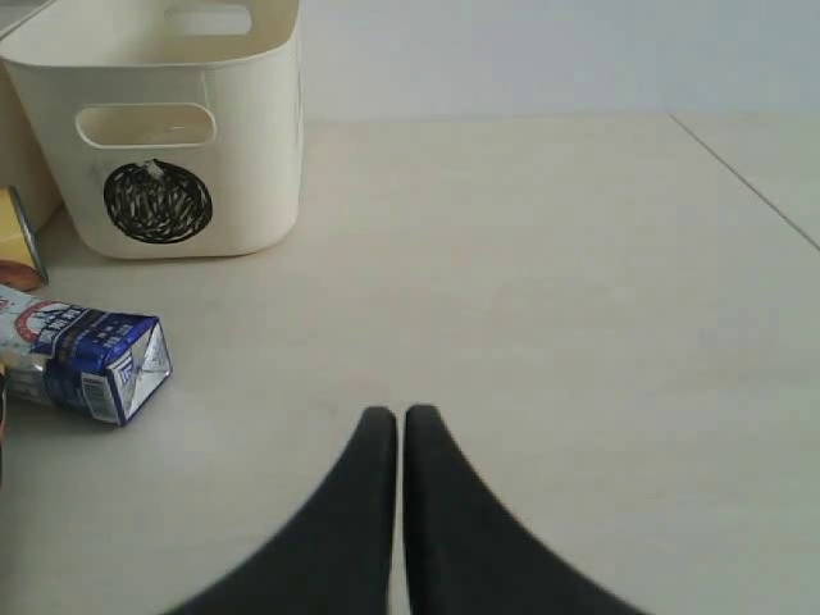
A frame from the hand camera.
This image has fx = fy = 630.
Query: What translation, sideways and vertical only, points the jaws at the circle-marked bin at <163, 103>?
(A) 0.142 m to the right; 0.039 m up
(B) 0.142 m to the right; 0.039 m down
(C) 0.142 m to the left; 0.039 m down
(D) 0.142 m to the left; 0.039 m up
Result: (D)
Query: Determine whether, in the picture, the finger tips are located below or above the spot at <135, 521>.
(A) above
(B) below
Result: (A)
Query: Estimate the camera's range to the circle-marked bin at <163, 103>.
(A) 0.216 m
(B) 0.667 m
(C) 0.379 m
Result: (C)
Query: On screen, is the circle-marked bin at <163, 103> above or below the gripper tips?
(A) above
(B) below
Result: (A)
